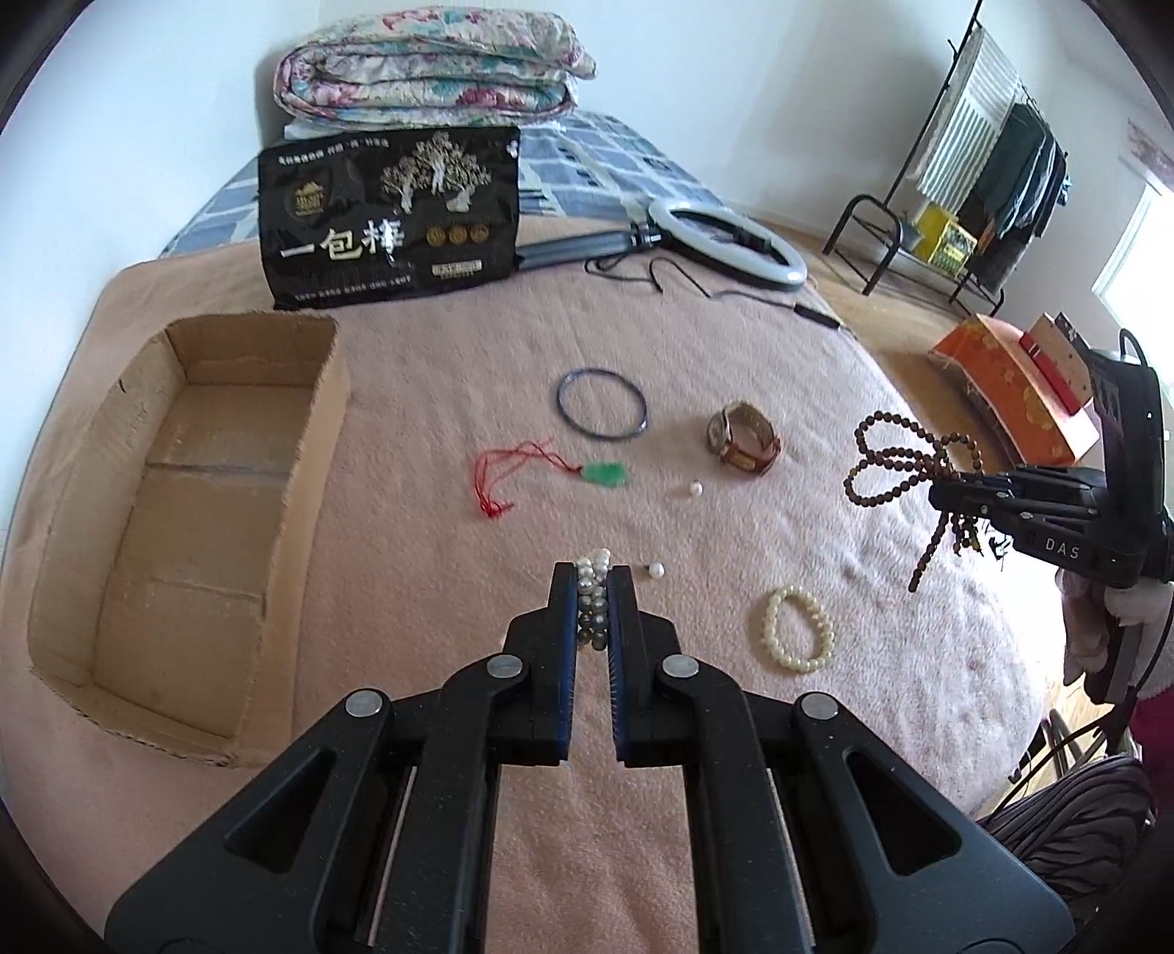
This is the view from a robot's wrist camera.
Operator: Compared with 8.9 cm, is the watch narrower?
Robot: Yes
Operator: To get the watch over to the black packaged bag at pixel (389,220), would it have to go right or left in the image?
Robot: Left
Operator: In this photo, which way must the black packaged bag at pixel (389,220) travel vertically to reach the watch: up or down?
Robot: Down
